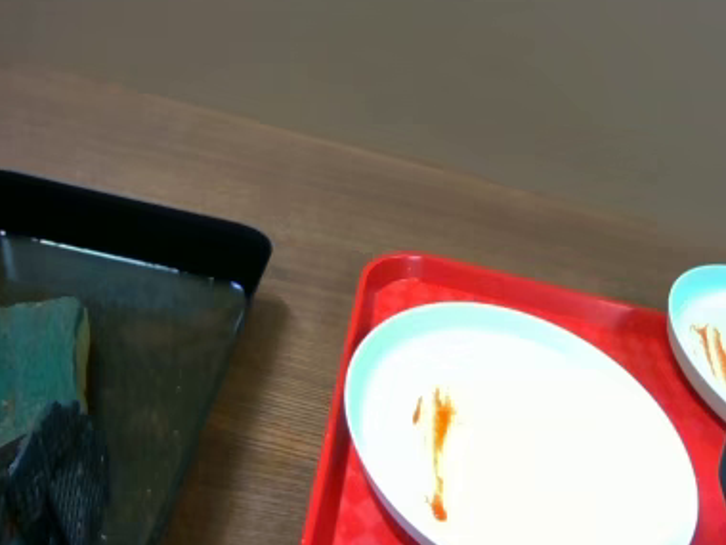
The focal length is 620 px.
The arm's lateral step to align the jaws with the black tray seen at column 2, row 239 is twenty-four centimetres to the left.
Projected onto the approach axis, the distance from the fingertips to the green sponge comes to fourteen centimetres.
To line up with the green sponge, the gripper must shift left.
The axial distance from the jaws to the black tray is twenty-five centimetres.
